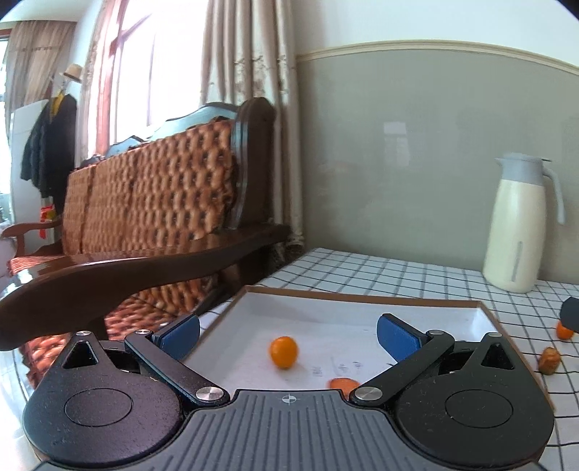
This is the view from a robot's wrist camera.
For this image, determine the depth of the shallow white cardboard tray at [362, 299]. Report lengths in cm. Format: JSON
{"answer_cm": 33.5}
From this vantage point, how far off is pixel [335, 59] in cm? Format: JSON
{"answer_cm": 59.2}
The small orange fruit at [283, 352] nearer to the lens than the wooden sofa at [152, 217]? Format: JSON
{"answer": true}
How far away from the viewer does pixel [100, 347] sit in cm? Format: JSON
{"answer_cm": 7.1}
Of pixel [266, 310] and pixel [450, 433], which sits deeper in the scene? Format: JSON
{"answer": "pixel [266, 310]"}
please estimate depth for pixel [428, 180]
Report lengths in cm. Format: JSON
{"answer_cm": 56.5}
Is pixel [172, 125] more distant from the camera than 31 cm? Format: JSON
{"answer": true}
